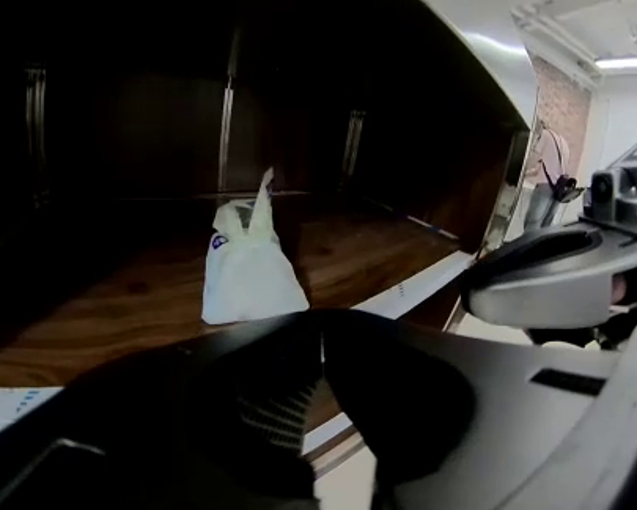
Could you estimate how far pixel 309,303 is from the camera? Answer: Approx. 23.3 cm
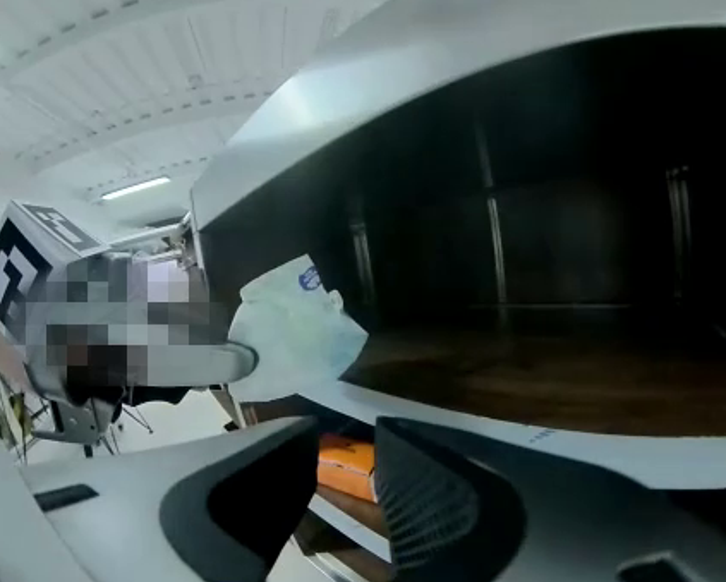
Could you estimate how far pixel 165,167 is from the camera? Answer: Approx. 298.3 cm
